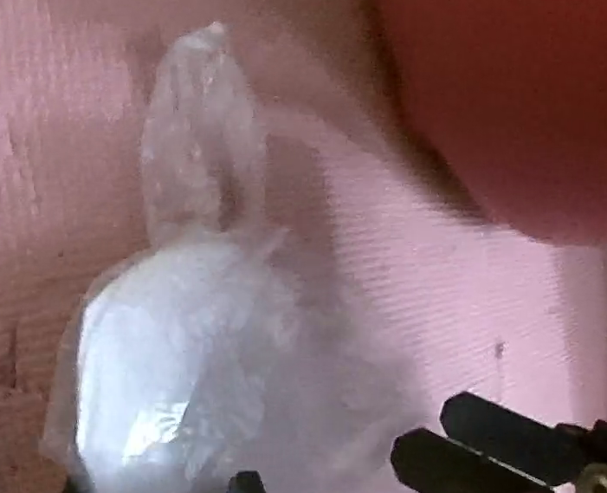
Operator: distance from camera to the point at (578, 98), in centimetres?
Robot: Roughly 16.9 centimetres
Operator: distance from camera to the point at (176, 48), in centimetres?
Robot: Roughly 17.9 centimetres
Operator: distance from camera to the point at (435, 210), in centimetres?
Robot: Roughly 25.9 centimetres
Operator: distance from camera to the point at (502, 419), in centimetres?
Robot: Roughly 13.5 centimetres
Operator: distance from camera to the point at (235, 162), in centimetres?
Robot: Roughly 18.1 centimetres
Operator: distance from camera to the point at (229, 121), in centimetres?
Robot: Roughly 18.2 centimetres
